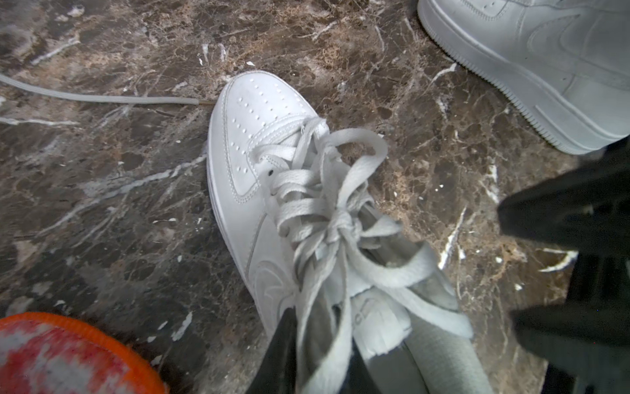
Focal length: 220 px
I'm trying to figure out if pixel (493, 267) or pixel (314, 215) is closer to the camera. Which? Pixel (314, 215)
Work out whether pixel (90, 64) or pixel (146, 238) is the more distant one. Pixel (90, 64)
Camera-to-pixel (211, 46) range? 23.7 centimeters
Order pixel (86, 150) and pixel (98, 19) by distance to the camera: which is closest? Pixel (86, 150)
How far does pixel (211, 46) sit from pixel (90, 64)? 11.1 centimeters
